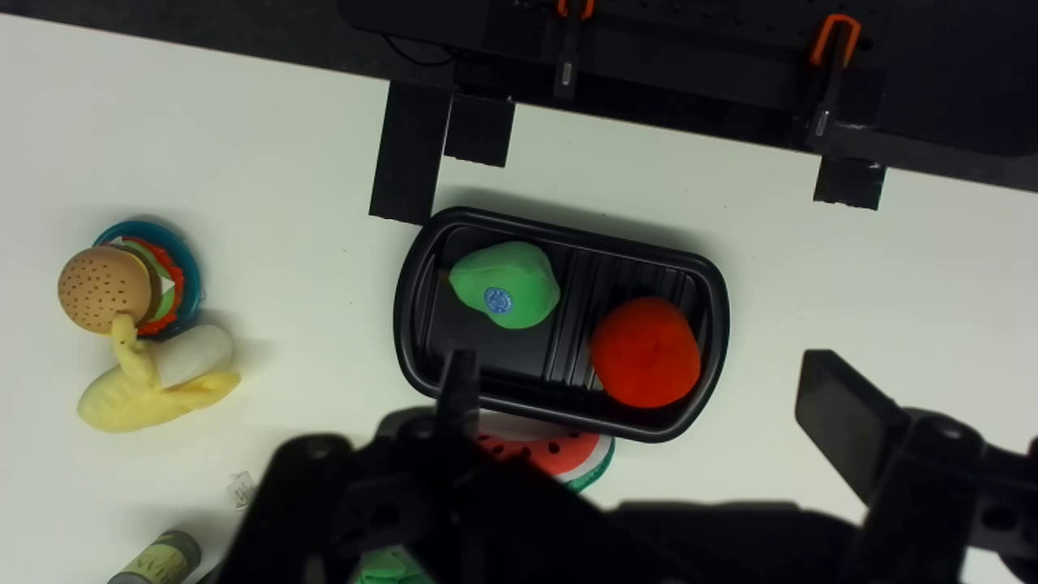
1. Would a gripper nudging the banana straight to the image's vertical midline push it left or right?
right
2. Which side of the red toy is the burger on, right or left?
left
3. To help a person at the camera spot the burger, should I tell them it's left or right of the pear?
left
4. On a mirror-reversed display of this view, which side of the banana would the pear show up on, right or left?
left
